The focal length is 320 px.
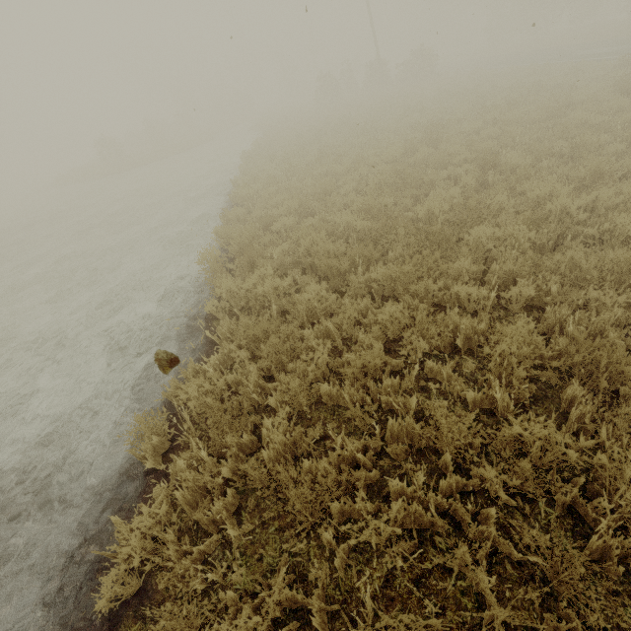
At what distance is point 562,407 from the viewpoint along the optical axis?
3.13m

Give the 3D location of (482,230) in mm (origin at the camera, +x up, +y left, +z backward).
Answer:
(1413, -2768, -5227)

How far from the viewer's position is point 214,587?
8.56ft

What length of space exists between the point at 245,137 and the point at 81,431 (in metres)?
30.7

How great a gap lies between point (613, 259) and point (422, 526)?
4.25 m

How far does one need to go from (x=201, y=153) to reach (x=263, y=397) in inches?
1150

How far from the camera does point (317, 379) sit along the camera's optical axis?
414 centimetres

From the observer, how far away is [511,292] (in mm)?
4066

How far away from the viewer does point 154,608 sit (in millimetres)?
2619

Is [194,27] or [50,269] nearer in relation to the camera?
[50,269]

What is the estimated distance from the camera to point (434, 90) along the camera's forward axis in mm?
21438

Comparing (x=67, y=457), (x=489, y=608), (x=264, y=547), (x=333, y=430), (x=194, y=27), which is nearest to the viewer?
(x=489, y=608)

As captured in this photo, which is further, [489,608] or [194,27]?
[194,27]

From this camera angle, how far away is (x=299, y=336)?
4340 mm

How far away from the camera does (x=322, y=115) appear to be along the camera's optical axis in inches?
925

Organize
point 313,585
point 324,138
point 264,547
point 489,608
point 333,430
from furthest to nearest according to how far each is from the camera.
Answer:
point 324,138 > point 333,430 > point 264,547 > point 313,585 > point 489,608

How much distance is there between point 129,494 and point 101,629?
114cm

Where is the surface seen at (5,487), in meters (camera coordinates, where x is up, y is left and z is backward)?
(-2.21, 3.98, -4.05)

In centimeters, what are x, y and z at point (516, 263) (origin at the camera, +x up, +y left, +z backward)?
(75, -293, -460)

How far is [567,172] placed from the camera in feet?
22.0

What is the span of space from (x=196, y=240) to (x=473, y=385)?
899 centimetres

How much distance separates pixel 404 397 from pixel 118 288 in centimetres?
799

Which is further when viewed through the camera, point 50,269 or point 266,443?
point 50,269
